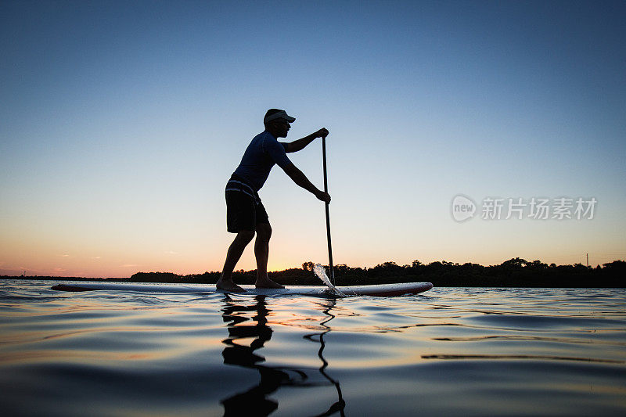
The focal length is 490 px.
(1) What's the depth of the paddle at pixel (328, 216) in this frame?
A) 4.82 m
B) 7.34 m
C) 11.19 m
Solution: A
(2) Taking depth into account, what's the distance between the short-sleeve t-shirt at pixel (261, 159) and the paddle at pixel (328, 216)?
A) 0.59 m
B) 0.94 m
Solution: B
(3) Please determine how far apart the spot at pixel (256, 151) and the spot at pixel (250, 203) are.
A) 4.16 m
B) 0.96 m
C) 2.00 m
D) 0.46 m
Solution: D
(4) The short-sleeve t-shirt at pixel (261, 159): less than 6 m from camera?
A) Yes
B) No
Solution: A
